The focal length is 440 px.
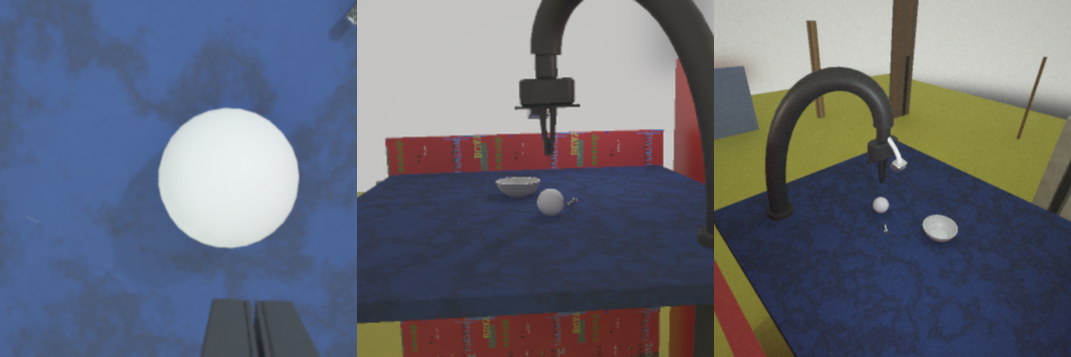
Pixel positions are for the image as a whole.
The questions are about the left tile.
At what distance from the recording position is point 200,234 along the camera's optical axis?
0.167m

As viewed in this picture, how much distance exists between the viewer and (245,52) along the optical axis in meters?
0.193

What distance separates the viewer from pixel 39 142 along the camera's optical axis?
21.0 centimetres

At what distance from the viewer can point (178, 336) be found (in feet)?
0.787

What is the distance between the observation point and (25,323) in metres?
0.242

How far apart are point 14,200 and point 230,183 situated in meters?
0.120

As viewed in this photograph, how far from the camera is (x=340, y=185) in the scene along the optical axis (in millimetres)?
209

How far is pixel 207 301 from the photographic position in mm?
232

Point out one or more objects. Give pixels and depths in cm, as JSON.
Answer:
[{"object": "ball", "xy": [228, 178], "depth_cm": 15.3}]

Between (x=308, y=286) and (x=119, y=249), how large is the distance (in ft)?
0.326

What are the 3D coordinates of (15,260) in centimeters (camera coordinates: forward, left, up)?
(23.0, 8.5, -4.3)

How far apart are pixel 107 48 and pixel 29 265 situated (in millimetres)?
119

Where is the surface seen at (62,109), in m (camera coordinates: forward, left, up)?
(0.205, 0.054, 0.032)

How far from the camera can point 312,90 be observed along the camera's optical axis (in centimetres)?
19.6
